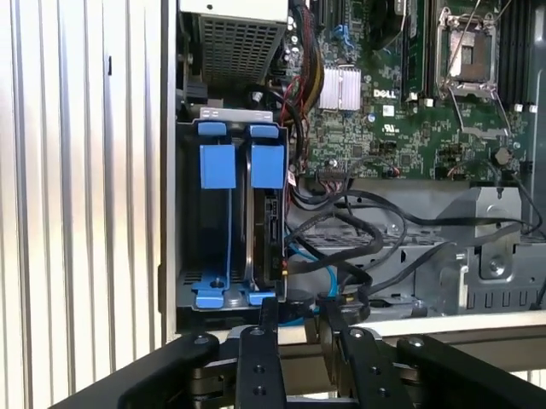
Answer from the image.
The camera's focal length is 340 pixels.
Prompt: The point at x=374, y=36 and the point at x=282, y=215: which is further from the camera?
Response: The point at x=374, y=36.

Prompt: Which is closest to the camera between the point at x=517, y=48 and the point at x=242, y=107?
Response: The point at x=242, y=107.

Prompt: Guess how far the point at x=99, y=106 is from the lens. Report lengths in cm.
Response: ~33.6 cm.

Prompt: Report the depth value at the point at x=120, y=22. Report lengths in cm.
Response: ~33.7 cm.

